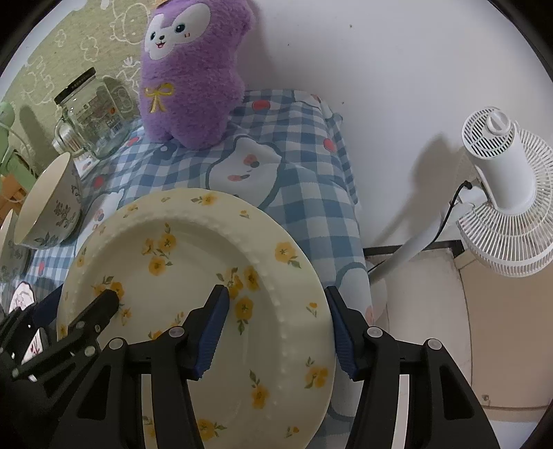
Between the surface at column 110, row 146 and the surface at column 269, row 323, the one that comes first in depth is the surface at column 269, row 323.
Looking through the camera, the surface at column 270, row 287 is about 10.3 cm away.
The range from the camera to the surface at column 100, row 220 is 17.3 cm.
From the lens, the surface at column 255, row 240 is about 11.5 cm away.
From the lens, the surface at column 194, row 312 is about 8.8 cm away.
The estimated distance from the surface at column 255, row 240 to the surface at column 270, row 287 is 2.7 cm.
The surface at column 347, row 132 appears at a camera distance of 33.1 cm.
